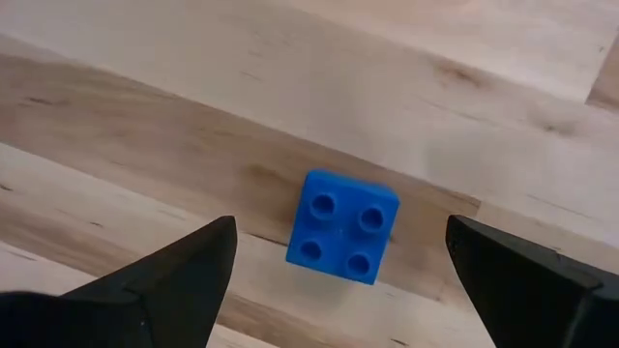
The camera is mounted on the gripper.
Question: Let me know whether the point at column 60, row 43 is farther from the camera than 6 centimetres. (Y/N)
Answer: Y

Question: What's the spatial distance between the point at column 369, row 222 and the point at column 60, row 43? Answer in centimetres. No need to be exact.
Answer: 14 centimetres

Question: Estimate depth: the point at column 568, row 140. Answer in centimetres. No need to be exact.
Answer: 11 centimetres

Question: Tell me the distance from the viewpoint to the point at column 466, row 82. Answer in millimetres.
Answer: 114 millimetres

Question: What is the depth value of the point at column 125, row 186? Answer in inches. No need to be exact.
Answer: 5 inches

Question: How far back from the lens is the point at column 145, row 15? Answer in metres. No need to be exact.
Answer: 0.12 metres

